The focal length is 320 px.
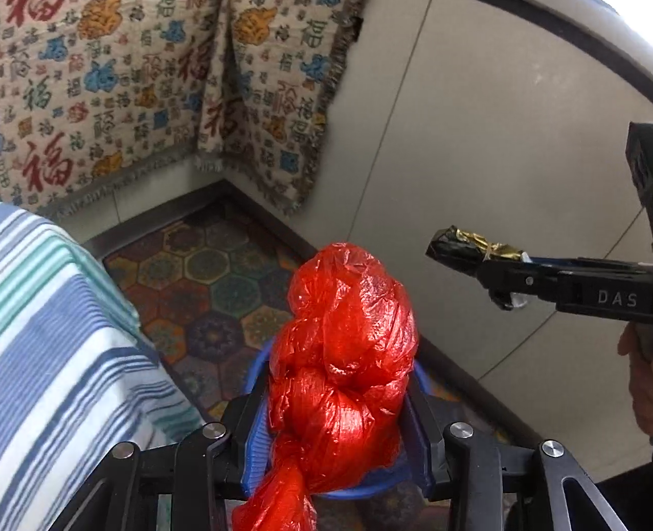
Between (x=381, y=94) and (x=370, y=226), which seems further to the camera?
(x=370, y=226)

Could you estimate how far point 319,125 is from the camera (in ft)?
1.816

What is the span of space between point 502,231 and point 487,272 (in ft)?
1.055

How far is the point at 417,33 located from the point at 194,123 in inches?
21.57

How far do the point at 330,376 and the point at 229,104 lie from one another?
70.7cm

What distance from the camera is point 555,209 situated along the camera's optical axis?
0.355m

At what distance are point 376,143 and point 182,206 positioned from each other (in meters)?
0.604

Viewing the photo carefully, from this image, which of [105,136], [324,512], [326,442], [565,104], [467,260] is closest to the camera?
[326,442]

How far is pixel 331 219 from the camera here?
2.221ft

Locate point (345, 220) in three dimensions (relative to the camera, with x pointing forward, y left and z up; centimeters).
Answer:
(65.0, -4.0, 9.2)

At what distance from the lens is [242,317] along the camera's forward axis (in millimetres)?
699

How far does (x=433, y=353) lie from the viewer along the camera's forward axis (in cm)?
64.1

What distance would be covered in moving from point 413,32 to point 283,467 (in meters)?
0.529

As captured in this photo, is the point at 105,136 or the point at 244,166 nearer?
the point at 105,136

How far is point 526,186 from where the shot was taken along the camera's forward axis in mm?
375

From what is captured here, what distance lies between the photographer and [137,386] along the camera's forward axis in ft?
0.587

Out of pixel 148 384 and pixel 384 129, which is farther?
pixel 384 129

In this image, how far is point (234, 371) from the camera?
1.977ft

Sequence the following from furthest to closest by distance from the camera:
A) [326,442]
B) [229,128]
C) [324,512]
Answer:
[229,128] > [324,512] > [326,442]

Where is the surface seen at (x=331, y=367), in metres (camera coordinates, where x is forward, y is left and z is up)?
(0.092, -0.001, -0.031)

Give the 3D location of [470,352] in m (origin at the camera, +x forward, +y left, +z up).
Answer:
(0.568, -0.289, -0.171)

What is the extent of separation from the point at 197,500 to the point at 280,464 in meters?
0.040

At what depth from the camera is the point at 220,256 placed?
813 mm
